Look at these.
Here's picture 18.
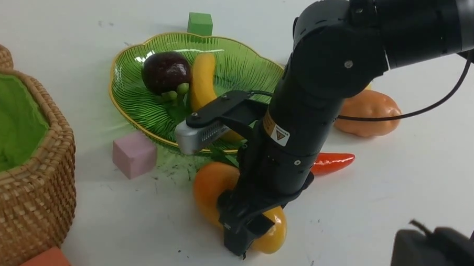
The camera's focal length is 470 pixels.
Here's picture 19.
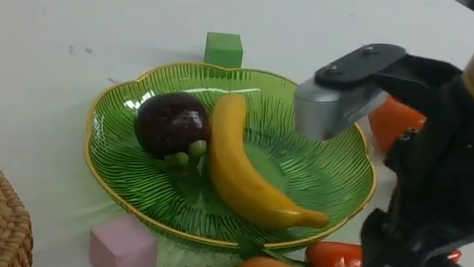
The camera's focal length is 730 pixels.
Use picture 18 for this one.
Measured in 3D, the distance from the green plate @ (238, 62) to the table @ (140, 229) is 30 centimetres.
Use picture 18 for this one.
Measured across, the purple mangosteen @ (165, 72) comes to 6 centimetres.
